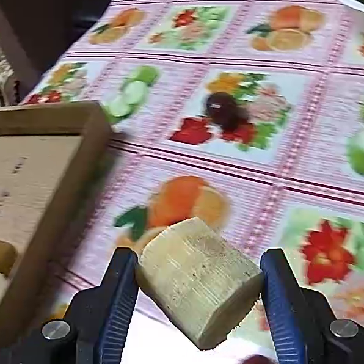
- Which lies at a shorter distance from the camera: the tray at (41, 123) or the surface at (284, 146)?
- The surface at (284, 146).
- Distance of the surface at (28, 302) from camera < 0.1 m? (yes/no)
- No.
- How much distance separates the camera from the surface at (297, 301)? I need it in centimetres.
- 8.9 cm.
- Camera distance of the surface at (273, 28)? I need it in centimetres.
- 36.4 cm.
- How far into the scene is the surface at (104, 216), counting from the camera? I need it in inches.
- 11.2 in.
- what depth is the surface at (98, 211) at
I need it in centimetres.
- 29.0 cm.
